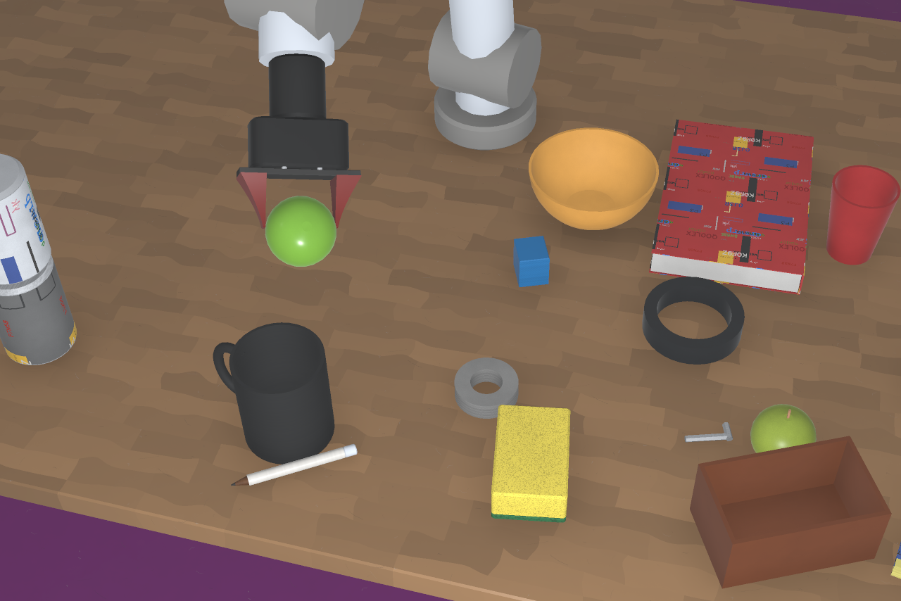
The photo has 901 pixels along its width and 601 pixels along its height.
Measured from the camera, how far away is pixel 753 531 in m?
1.17

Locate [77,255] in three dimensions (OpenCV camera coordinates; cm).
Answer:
(-41.5, -5.1, 144.1)

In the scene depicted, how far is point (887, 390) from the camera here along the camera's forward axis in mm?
1280

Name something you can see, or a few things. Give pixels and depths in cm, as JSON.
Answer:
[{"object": "hex key", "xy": [712, 437], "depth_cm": 123.7}, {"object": "block", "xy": [531, 261], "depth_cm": 136.4}]

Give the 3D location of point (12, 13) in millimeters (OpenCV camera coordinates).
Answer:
(-603, -396, 1781)

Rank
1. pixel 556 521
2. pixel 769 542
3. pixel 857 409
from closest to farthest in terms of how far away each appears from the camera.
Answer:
pixel 769 542, pixel 556 521, pixel 857 409

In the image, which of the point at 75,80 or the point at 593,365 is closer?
the point at 593,365

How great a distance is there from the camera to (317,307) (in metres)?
1.38

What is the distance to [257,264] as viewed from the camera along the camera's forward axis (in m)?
1.42

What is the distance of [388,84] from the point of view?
1.65 metres

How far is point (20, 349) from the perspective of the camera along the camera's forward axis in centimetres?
130.6

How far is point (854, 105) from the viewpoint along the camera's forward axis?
1.60 metres

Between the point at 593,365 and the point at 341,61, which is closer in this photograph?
the point at 593,365

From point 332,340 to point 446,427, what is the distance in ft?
0.55

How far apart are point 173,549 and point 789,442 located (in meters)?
1.19

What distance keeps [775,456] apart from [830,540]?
0.283ft

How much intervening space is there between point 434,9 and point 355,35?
12.0 cm

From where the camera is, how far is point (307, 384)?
116.7cm
